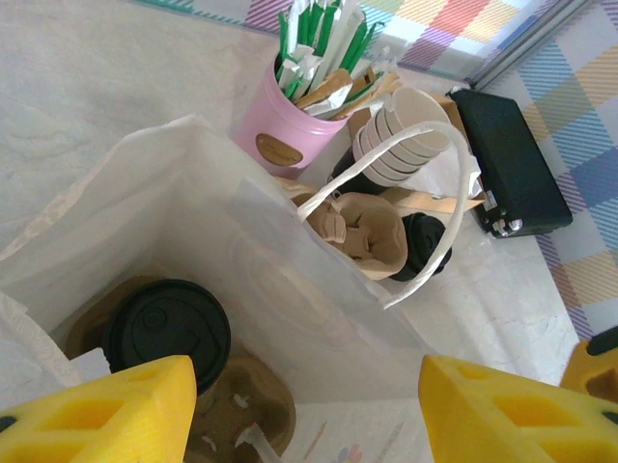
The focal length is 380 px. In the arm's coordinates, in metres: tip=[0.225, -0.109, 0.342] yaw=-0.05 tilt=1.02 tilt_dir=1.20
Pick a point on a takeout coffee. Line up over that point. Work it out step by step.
Takeout coffee: at (166, 333)
Where the gripper would land: (146, 416)
Gap right in the picture ≈ -0.011 m (measured in the arm's xy plane; from this camera angle, the point appears right of the landing spot)
Gap up in the picture ≈ 0.047 m
Picture right, in the arm's axes = (cos(yaw), sin(yaw)) = (cos(-0.05), sin(-0.05)) = (0.999, -0.050)
Picture up, in the arm's axes = (-sin(yaw), cos(yaw)) = (0.050, 0.999)
Move = gap right × picture right + gap up × picture up = -0.011 × (0.999, -0.050) + 0.047 × (0.050, 0.999) = (-0.009, 0.048) m
Goal = tip + move = (0.225, -0.109) + (-0.009, 0.048) = (0.216, -0.061) m
Length of the move = √((-0.009)² + 0.048²) = 0.049 m
Lined up before moving (within 0.02 m)? 0.049 ≥ 0.02, so no
